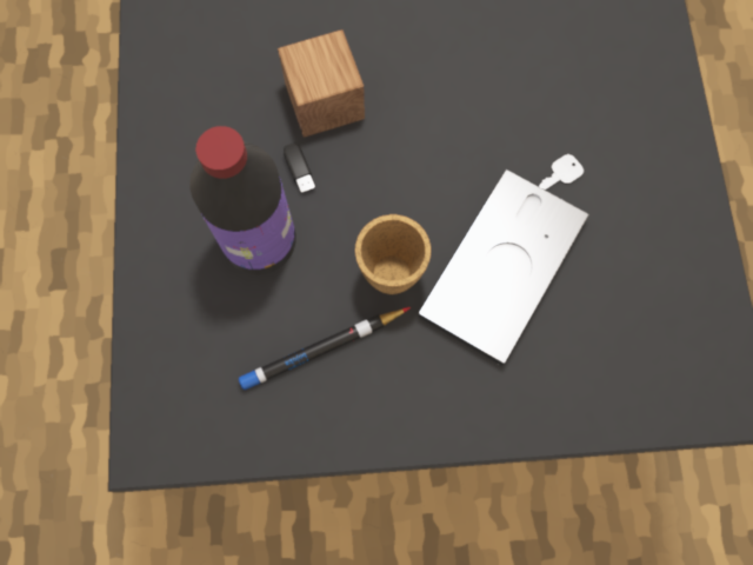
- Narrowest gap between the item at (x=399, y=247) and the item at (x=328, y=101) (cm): 11.4
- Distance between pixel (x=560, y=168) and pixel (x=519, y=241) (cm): 8.1
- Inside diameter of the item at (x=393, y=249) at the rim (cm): 4.8
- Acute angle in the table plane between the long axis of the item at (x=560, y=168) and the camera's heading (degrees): 55
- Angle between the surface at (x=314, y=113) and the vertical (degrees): 0
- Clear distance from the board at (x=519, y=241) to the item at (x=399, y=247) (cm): 1.6
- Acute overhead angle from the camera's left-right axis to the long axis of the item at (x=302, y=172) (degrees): 68
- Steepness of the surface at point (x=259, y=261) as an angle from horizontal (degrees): 90
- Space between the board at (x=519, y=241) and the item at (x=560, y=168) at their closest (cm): 0.5
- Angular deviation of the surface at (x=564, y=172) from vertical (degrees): 89
